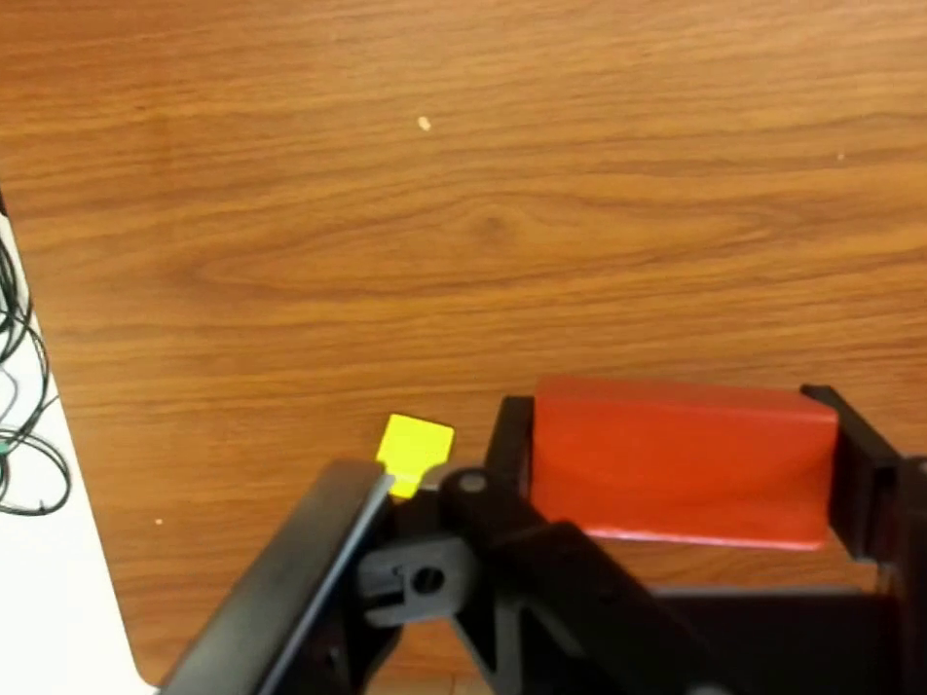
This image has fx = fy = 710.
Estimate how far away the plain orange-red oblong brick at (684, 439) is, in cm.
14.8
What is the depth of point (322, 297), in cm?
32.0
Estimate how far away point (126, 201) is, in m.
0.32
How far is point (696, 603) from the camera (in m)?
0.09
